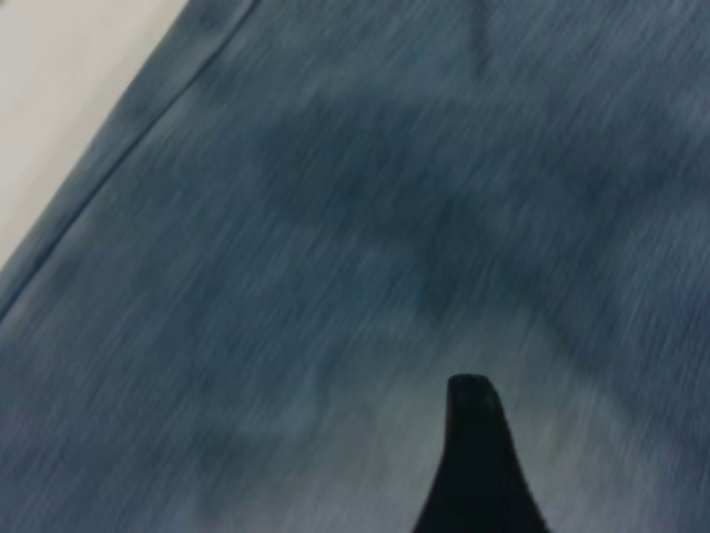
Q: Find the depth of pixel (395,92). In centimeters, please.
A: ~20.5 cm
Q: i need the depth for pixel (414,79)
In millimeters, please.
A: ~205 mm
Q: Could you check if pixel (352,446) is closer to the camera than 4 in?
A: no
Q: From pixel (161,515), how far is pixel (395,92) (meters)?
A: ~0.143 m
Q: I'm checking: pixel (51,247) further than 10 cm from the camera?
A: yes
